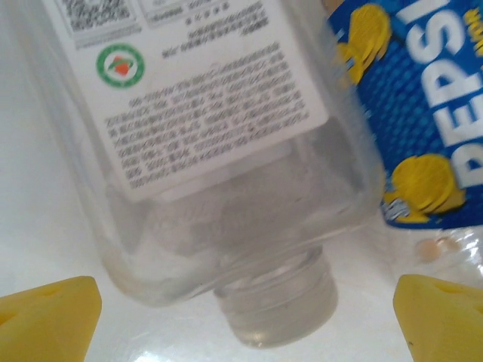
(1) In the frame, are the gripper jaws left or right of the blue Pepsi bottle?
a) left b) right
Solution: a) left
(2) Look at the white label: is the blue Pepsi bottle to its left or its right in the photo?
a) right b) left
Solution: a) right
